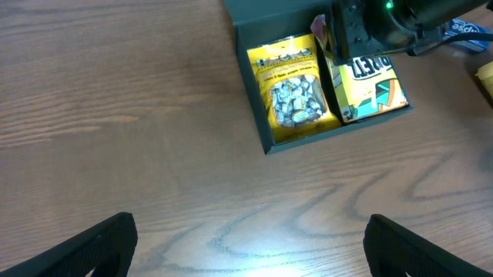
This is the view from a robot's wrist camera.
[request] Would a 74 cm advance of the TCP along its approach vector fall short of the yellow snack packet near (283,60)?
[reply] no
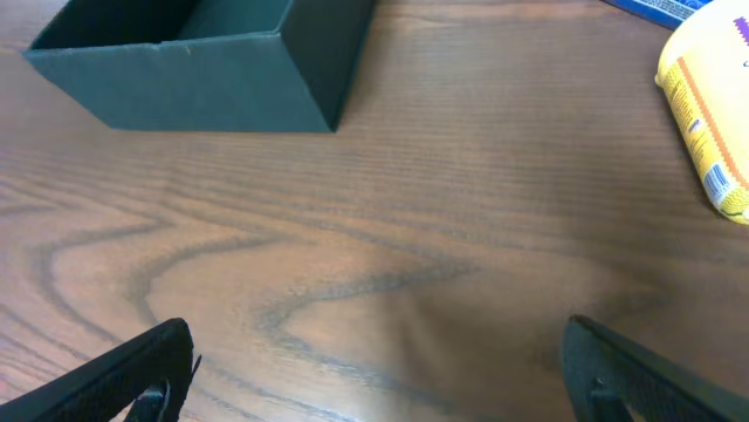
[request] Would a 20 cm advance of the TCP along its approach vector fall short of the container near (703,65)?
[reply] no
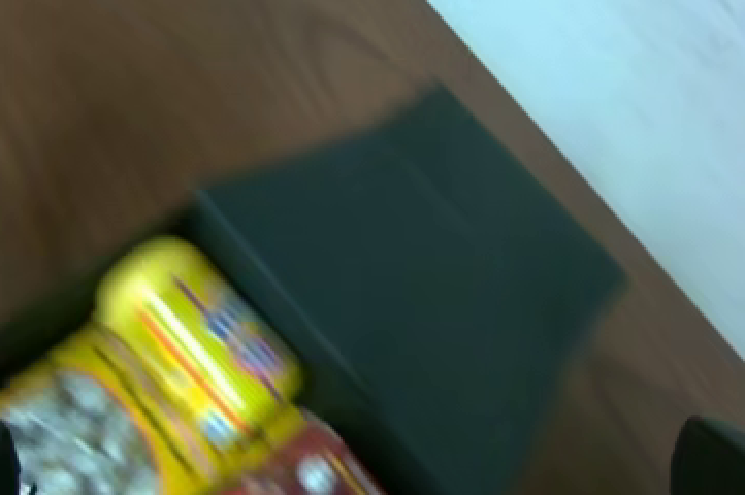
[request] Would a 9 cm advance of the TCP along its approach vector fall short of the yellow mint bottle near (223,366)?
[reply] yes
